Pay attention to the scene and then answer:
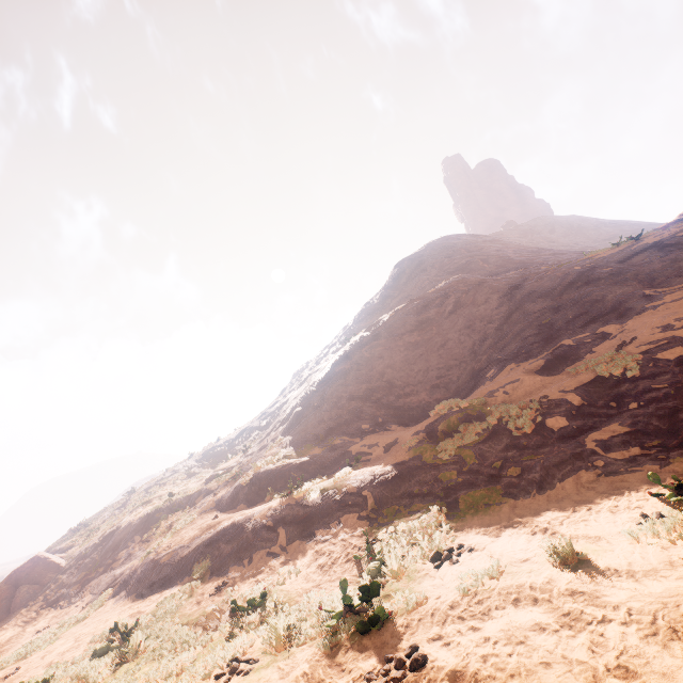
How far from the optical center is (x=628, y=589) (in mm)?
3816

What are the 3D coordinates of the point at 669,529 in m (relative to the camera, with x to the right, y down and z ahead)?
(4.29, 2.46, 4.47)

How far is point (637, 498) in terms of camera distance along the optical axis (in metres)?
5.66

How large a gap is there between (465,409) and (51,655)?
14905 millimetres

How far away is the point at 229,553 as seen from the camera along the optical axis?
1105cm

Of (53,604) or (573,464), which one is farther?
(53,604)

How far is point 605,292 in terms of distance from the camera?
1309 centimetres

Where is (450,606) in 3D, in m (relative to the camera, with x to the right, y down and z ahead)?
(1.55, 3.76, 4.84)

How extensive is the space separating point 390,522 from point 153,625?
6.78 metres

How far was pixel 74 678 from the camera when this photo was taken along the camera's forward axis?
25.6 feet

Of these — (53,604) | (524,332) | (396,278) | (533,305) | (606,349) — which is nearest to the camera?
(606,349)

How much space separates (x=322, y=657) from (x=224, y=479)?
668 inches

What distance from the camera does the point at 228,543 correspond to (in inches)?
452

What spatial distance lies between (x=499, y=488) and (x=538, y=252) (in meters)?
29.9

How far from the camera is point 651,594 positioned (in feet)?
11.9

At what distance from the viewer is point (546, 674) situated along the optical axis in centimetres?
315

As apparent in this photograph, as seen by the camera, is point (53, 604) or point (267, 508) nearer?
point (267, 508)

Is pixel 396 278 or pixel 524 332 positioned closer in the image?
pixel 524 332

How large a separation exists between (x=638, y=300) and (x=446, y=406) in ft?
24.6

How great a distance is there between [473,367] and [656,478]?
36.8ft

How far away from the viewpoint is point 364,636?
4.95 m

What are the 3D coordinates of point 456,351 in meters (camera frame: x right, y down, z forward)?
(5.99, 0.53, 17.83)

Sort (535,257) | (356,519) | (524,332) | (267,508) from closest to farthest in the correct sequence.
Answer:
(356,519), (267,508), (524,332), (535,257)
